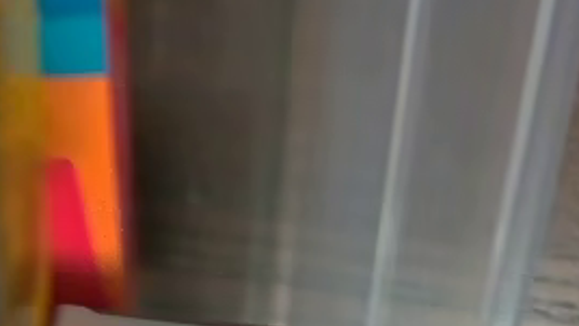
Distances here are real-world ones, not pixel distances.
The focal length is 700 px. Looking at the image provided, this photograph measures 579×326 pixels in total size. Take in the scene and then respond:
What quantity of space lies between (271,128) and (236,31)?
0.026 metres

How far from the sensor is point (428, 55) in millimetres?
186

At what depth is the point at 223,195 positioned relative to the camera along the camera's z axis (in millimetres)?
184

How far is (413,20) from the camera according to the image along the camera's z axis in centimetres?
18.3

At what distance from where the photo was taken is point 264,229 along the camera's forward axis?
18.8 centimetres

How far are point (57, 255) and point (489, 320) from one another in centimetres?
12.7

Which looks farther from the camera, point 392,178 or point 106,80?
point 392,178

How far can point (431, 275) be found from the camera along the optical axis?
0.199m

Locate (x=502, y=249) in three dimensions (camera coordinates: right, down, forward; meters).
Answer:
(0.055, 0.024, 0.201)

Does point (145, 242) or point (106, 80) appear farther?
point (145, 242)

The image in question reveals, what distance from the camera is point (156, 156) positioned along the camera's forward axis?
0.586 feet

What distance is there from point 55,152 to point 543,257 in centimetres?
13.7

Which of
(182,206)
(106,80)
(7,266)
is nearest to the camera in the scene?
(7,266)

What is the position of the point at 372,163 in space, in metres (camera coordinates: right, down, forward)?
(0.020, 0.001, 0.189)

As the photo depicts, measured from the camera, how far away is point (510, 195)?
19.8 cm

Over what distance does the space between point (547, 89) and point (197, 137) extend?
8.8 cm

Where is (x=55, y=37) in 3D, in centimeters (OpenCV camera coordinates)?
(-4.1, -2.2, 12.1)

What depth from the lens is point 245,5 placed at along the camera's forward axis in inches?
6.88

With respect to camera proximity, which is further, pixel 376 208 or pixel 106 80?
pixel 376 208

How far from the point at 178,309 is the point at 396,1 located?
96mm

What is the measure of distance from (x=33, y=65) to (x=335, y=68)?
8.7 cm

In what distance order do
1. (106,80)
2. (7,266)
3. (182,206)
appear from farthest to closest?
(182,206) → (106,80) → (7,266)

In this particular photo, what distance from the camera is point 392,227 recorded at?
194mm
